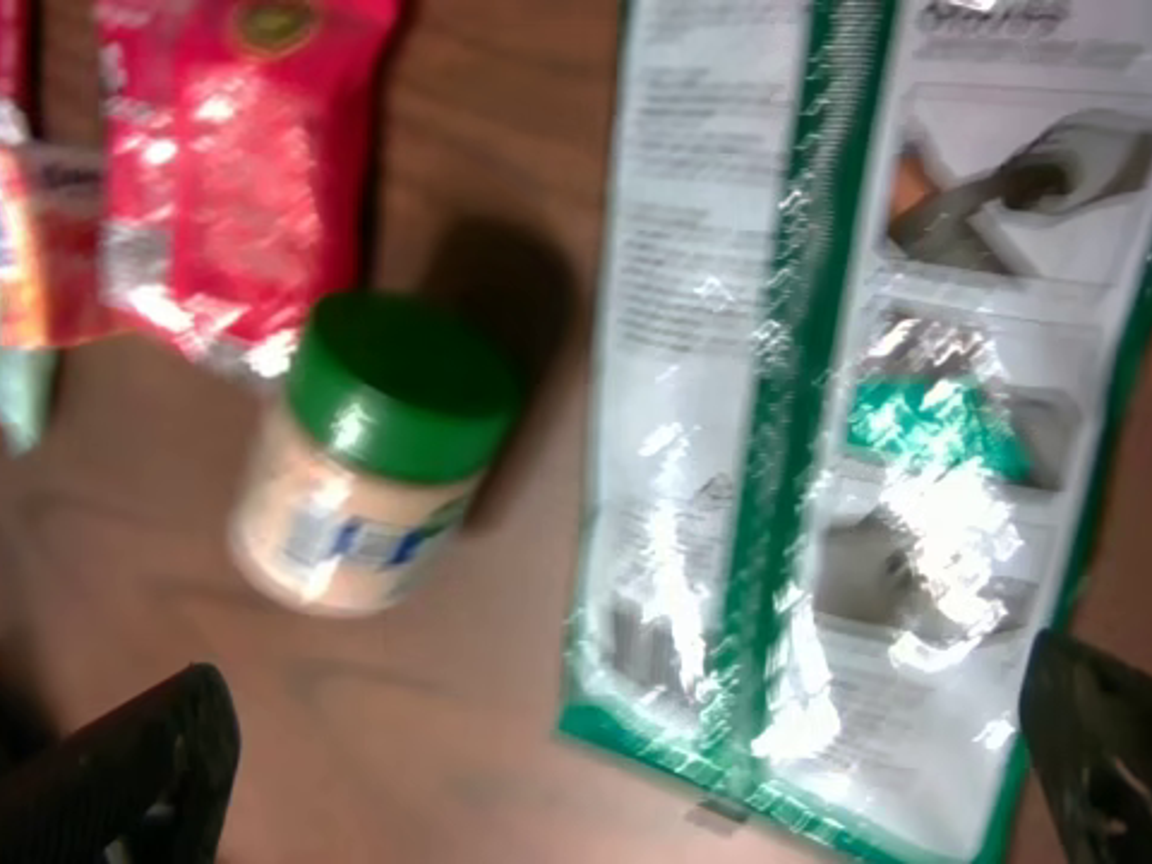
In OpenGL-style texture coordinates with v = 0 at the bottom of the image, which has the greater v, the red pouch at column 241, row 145 or the jar? Return JSON.
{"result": "the red pouch"}
Going by the picture, should the red pouch be shifted left or right to make it less off-centre? Return JSON.
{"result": "right"}
